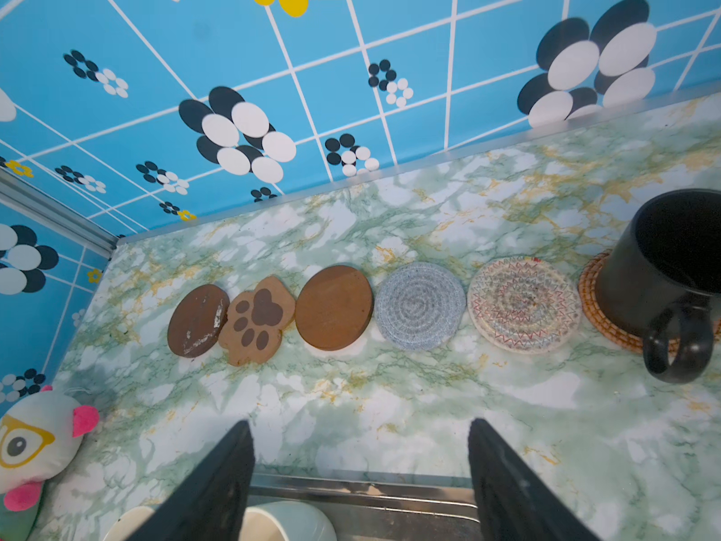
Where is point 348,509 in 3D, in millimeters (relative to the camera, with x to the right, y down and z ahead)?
(-12, 218, 300)

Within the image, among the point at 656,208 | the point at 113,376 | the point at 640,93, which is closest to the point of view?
the point at 656,208

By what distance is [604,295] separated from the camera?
11.58 inches

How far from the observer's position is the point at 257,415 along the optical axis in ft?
1.239

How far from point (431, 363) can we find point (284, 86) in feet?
1.293

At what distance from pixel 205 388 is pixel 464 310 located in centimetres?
36.4

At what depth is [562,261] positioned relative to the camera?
343 millimetres

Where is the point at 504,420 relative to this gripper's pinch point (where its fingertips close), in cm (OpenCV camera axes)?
(13.8, 8.4, 19.8)

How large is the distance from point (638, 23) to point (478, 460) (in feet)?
1.671

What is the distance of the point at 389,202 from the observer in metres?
0.463

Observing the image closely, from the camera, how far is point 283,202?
1.791ft

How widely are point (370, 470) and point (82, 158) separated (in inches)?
26.31

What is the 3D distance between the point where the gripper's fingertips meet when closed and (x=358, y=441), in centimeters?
26.0

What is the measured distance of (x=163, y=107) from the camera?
0.444m

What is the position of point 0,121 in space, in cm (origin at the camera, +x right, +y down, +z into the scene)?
(-57.7, -22.1, 46.3)

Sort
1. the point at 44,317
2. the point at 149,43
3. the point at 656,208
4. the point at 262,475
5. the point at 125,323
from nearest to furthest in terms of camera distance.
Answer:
the point at 656,208, the point at 262,475, the point at 149,43, the point at 125,323, the point at 44,317

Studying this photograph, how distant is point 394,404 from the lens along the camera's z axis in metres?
0.331

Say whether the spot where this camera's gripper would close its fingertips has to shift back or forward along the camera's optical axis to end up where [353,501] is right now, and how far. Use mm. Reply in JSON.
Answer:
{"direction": "forward", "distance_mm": 203}

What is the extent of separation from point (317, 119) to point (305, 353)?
12.82 inches

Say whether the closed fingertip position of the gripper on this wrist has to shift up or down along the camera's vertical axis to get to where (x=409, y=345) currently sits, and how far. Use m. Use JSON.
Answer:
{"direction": "down", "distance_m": 0.030}

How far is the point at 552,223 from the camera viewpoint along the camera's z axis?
366 millimetres

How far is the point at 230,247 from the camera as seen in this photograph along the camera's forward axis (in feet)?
1.770

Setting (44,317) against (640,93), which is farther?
(44,317)

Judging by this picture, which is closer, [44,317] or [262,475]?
[262,475]

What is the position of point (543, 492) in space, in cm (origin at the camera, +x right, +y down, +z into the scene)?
(3.9, 4.5, 6.8)

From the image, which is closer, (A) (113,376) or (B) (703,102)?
(B) (703,102)

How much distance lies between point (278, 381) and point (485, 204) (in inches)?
13.65
